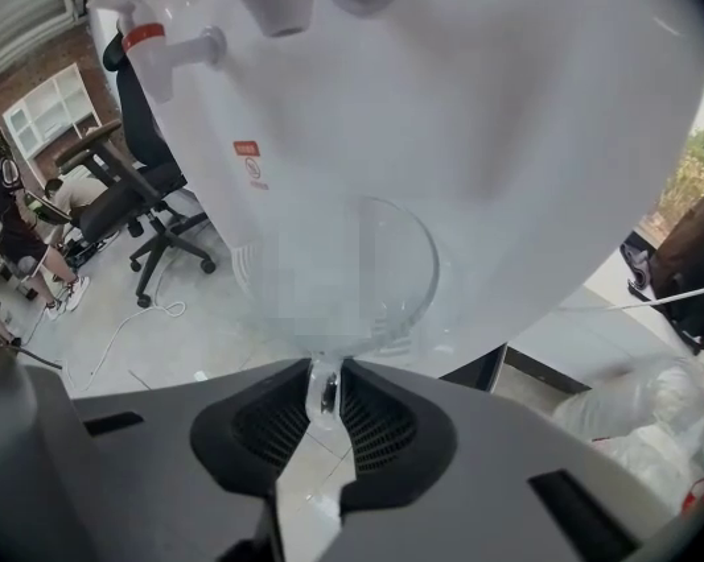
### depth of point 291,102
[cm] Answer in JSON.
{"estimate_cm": 7.4}

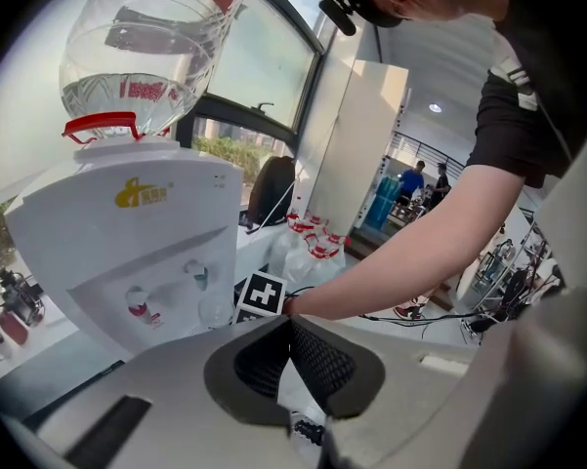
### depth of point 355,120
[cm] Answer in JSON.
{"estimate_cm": 91.4}

